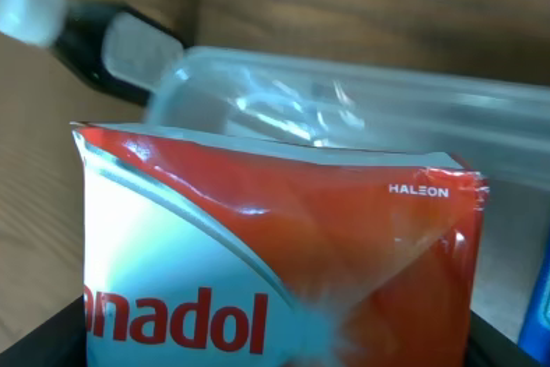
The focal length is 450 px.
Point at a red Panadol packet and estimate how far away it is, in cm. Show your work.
Position in the image: (282, 254)
Endpoints: (85, 263), (473, 263)
Span in pixels = 473 - 85 = 388 px
Actual span: about 5.9 cm
Distance = focal length * actual span / span in pixels = 450 * 5.9 / 388 = 6.8 cm
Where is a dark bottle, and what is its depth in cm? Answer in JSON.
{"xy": [119, 49], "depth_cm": 24.7}
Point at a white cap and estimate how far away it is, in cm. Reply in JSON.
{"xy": [25, 6], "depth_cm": 20.6}
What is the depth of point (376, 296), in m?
0.067
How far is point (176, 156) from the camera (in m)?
0.069
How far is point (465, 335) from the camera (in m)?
0.068
